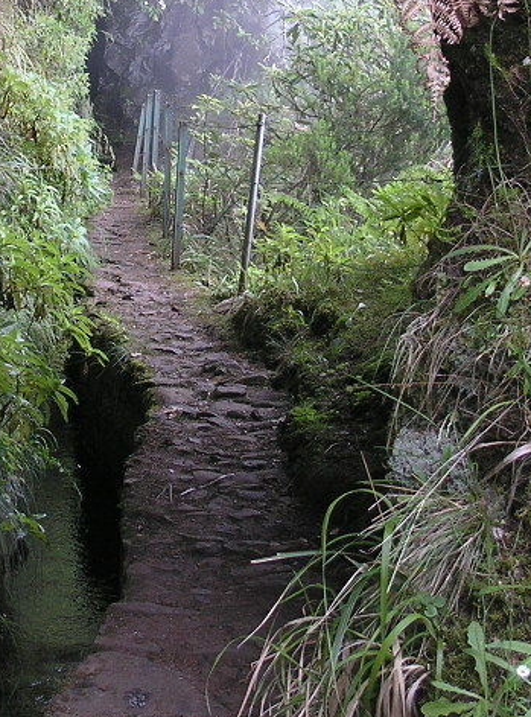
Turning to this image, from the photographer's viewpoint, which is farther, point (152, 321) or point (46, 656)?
point (152, 321)

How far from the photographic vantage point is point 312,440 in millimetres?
5619

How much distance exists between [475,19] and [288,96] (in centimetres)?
847

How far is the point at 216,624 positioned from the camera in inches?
173

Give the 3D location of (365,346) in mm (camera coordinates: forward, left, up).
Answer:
(6044, -575, 78)

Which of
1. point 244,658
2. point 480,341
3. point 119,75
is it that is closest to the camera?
point 480,341

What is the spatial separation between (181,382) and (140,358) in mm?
466

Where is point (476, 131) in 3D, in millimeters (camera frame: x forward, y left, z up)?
(3241, -666, 714)

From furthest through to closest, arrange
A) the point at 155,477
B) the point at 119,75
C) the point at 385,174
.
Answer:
the point at 119,75 → the point at 385,174 → the point at 155,477

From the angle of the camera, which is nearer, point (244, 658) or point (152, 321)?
point (244, 658)

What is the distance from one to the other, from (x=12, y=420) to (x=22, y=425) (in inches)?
3.1

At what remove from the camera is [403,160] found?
1010 centimetres

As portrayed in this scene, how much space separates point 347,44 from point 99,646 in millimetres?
7730

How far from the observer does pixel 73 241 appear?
8599 millimetres

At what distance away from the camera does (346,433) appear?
5479 mm

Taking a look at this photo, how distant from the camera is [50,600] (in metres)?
5.43

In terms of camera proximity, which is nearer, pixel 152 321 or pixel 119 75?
pixel 152 321

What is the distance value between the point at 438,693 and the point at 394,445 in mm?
769

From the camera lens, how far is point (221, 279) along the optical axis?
9492mm

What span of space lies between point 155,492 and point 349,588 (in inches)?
113

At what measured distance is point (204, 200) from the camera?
1137 centimetres

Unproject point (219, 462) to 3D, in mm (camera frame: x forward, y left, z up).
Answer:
(5989, 259, -570)

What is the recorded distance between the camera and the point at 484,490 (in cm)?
286
